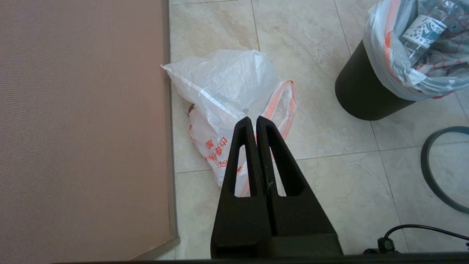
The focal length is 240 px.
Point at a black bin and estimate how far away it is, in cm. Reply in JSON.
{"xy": [368, 101], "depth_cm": 65.2}
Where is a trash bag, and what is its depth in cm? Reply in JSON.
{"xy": [228, 81], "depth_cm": 57.5}
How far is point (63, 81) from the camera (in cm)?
29.9
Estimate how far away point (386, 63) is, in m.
0.474
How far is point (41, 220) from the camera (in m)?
0.250
